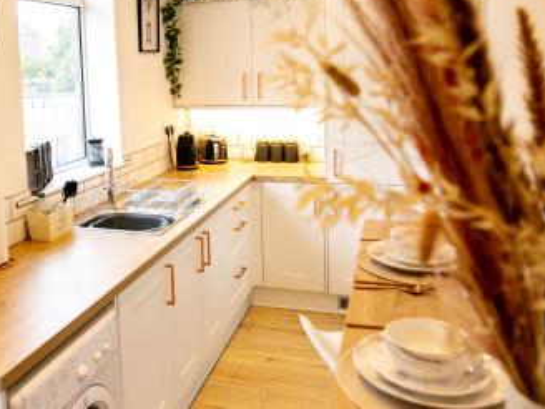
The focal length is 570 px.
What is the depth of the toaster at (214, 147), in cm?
419.9
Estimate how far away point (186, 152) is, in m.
3.982
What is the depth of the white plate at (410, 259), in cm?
185.3
